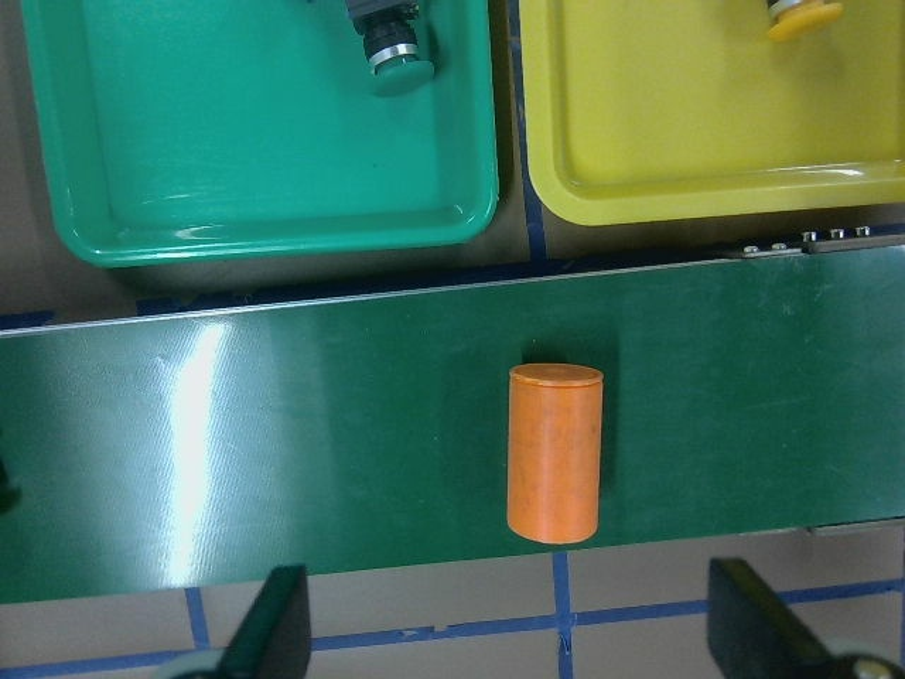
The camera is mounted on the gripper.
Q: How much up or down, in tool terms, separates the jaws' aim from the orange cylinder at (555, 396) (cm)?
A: 1.8 cm up
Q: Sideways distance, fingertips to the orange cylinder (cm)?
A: 3.4 cm to the right
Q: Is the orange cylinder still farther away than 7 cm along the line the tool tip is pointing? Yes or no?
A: Yes
